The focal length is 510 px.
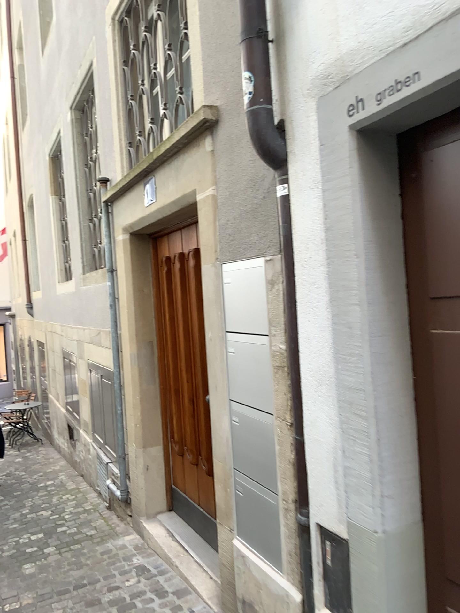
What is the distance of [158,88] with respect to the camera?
3127mm

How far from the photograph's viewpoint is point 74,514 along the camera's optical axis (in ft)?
14.8

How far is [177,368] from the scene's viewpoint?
359 centimetres

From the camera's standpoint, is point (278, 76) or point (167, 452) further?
point (167, 452)

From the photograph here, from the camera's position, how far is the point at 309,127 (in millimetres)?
1656

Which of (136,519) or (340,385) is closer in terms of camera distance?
(340,385)

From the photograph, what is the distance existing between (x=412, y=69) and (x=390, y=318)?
685 millimetres

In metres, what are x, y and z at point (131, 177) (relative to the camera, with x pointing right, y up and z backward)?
(-0.66, 0.84, -3.40)

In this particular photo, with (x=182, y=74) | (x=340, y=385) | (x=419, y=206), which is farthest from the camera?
(x=182, y=74)

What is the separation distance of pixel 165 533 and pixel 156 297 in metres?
1.65

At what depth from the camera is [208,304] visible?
2.48 m

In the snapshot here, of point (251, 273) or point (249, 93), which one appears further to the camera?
point (251, 273)

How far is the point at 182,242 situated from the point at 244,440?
5.01ft

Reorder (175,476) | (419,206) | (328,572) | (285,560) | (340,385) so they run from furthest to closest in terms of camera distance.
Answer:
(175,476), (285,560), (328,572), (340,385), (419,206)

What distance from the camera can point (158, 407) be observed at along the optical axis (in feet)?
12.8

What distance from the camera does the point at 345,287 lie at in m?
1.56

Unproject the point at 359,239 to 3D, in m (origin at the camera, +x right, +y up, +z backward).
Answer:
(0.38, 0.19, -1.51)

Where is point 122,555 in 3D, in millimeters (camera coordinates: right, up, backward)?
(-753, -1739, -3555)

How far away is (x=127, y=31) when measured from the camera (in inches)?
145

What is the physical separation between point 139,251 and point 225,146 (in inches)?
67.2

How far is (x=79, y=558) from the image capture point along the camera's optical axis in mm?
3607

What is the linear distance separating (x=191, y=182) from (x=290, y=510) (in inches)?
63.1

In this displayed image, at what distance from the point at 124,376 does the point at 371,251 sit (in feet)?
8.98
